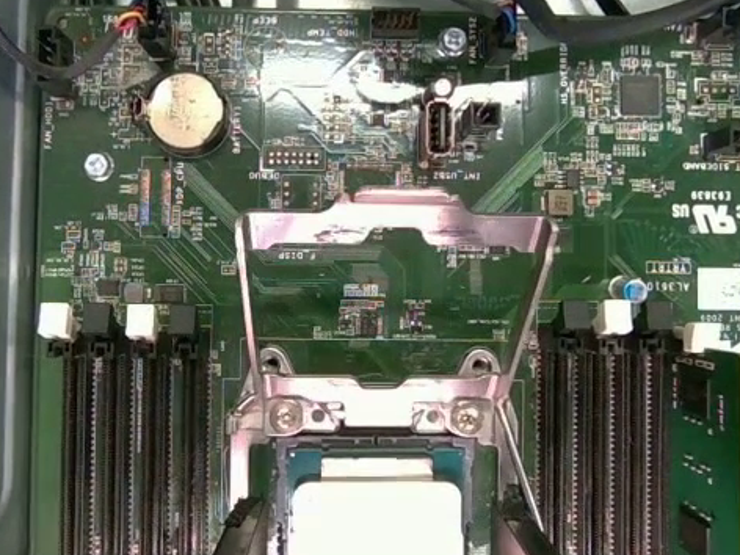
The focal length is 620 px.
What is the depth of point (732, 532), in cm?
13.7
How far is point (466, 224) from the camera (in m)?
0.168
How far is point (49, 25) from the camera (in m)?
0.166
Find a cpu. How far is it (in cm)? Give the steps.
Location: (377, 536)
Edge pixels: (286, 542), (464, 542)
Size in the image = 464 - 286 = 178 px
True size ~ 4.6 cm
Depth = focal length * true size / size in the image = 620 * 4.6 / 178 = 16.0 cm
